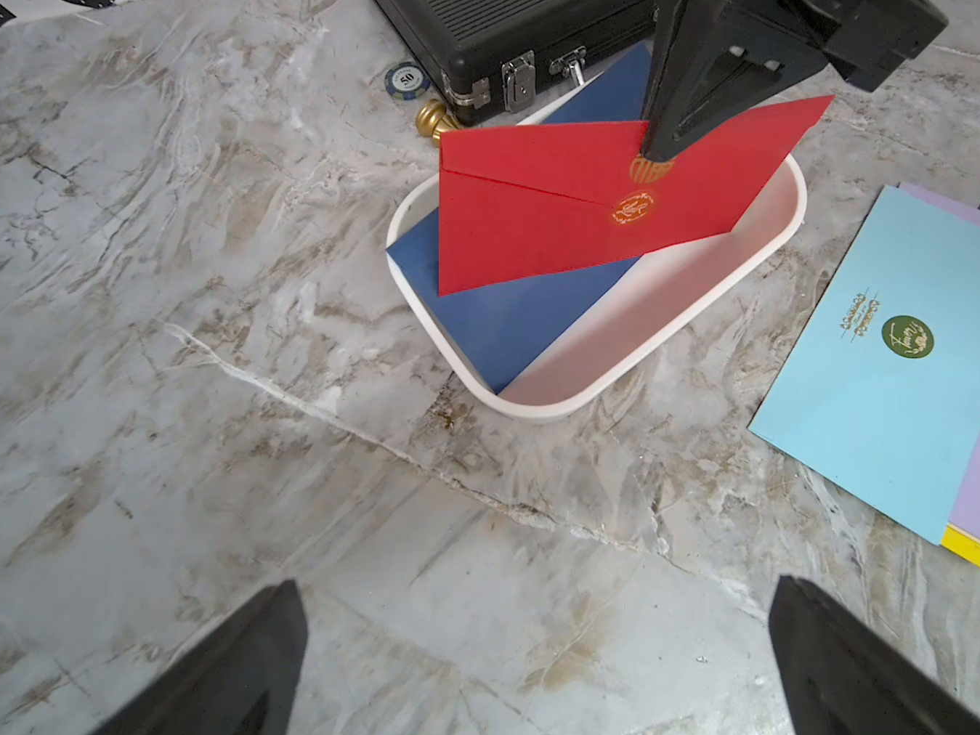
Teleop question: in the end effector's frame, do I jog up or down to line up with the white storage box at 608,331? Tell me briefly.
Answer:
You'd move down.
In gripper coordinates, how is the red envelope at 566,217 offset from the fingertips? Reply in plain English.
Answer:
0.6 inches to the right, 0.9 inches up and 7.5 inches forward to reach the red envelope at 566,217.
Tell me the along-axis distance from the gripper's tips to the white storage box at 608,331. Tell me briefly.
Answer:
Still 9.0 inches.
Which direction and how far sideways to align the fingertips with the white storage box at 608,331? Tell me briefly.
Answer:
It's 1.9 inches to the right.
